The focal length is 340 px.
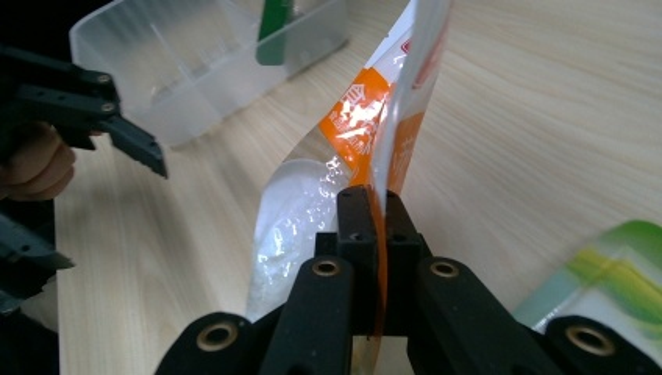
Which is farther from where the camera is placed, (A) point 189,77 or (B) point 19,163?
(A) point 189,77

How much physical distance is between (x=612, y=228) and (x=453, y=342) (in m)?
0.173

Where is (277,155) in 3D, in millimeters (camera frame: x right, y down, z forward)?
(-44, -26, 278)

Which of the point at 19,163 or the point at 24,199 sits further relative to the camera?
the point at 24,199

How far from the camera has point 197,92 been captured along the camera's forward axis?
287 millimetres

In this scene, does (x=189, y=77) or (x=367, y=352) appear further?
(x=189, y=77)

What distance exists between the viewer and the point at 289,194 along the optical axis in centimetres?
16.2

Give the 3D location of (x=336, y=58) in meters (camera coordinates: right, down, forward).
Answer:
(0.006, -0.128, 0.338)

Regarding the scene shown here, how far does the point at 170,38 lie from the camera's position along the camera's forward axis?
0.372 m

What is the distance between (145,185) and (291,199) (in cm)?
20.4

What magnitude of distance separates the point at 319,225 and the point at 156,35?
340mm

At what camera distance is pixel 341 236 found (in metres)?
0.078

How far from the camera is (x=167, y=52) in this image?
0.378 meters

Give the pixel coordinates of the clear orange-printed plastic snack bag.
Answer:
[367,127]

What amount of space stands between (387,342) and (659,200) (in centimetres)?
16.0

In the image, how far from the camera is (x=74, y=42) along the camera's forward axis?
0.299 metres

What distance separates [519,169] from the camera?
21.0 centimetres

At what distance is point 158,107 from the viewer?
0.276 m
